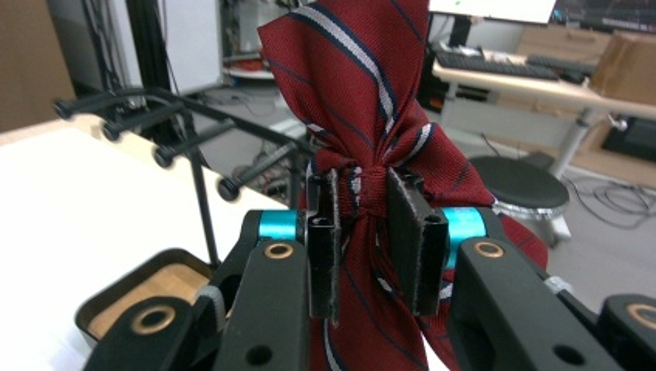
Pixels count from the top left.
Q1. From this vantage point, how far off is pixel [599, 146] in centimetres? Tell me briefly.
A1. 198 centimetres from the camera.

Q2. From this vantage point, how far off is pixel [627, 283] in centimetres? Tell me briefly.
A2. 129 centimetres from the camera.

Q3. From this vantage point, how far off is pixel [56, 70] in centimetres? Tell me briefly.
A3. 159 centimetres from the camera.

Q4. From this vantage point, how far off is pixel [276, 42] in centimetres? Tell me briefly.
A4. 9 centimetres from the camera.

Q5. From this vantage point, how far off is pixel [228, 45] in centimetres? Tell me briefly.
A5. 267 centimetres from the camera.

